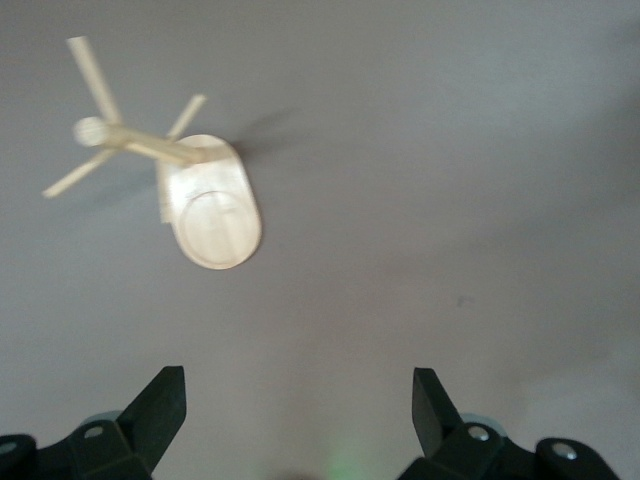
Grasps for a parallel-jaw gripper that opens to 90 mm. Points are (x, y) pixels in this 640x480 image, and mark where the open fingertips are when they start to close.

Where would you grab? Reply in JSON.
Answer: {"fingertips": [[114, 167], [129, 111]]}

